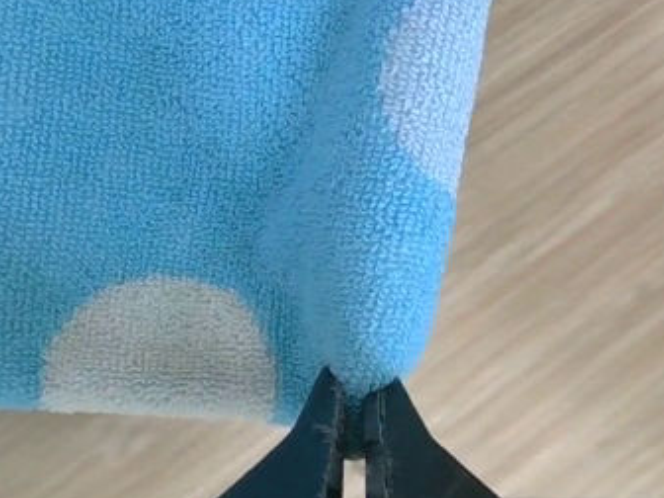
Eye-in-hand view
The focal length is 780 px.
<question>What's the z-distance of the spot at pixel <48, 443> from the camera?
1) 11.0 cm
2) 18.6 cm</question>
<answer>2)</answer>
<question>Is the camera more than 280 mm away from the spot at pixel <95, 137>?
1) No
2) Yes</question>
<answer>1)</answer>
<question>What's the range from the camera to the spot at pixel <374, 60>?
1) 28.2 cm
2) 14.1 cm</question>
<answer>2)</answer>
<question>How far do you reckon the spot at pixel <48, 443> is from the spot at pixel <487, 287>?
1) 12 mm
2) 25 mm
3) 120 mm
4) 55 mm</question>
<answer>3)</answer>
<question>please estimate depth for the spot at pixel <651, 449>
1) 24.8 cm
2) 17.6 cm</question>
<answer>1)</answer>
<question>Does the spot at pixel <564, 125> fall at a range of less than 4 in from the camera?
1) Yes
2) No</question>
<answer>2)</answer>
